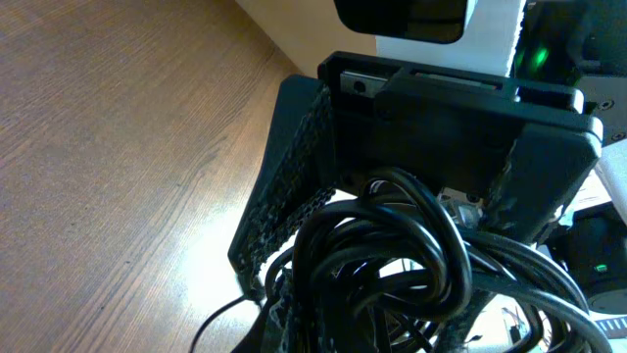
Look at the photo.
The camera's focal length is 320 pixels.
1. Tell me the distance from the camera to the spot at (409, 49). Report lengths in centimeters. Just the number.
13.2
2. Estimate how far the spot at (245, 60) lies from the spot at (409, 49) in the physical scene. Report lengths in centimeters. Just the number.
61.8
3. Of the two, the spot at (205, 222) and the spot at (84, 240), which is closest to the camera?
spot at (84, 240)
4. How distant is the spot at (528, 95) from the spot at (607, 153)? Report lengths in centimeters. Just the number.
14.8
